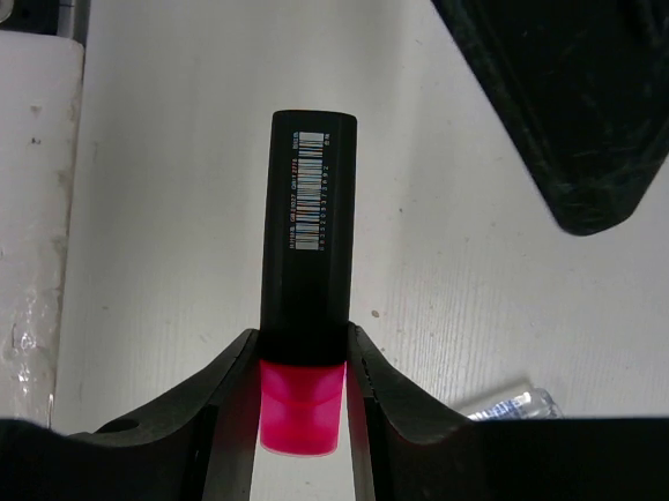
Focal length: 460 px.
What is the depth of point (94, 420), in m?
0.303
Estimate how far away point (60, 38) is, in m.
0.289
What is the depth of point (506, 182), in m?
0.303
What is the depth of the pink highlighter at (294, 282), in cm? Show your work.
Real size ≈ 2.5 cm
Edge pixels: (263, 281), (349, 285)
Size in pixels = √((349 − 263)² + (285 − 281)²) = 86 px
Depth = focal length × real size / size in pixels = 460 × 2.5 / 86 = 13.4 cm
